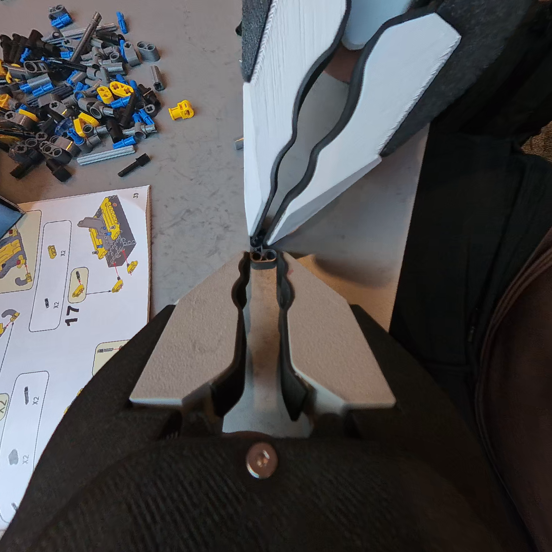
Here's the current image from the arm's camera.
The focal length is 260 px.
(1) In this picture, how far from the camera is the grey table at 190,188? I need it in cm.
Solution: 16.8 centimetres
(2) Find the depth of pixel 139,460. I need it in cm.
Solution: 4.8 centimetres
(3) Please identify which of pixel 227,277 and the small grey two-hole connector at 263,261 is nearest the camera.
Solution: pixel 227,277
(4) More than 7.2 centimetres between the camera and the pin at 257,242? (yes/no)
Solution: yes
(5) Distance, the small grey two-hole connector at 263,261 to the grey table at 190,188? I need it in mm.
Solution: 74 millimetres
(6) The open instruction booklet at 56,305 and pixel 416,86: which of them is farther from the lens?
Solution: the open instruction booklet at 56,305
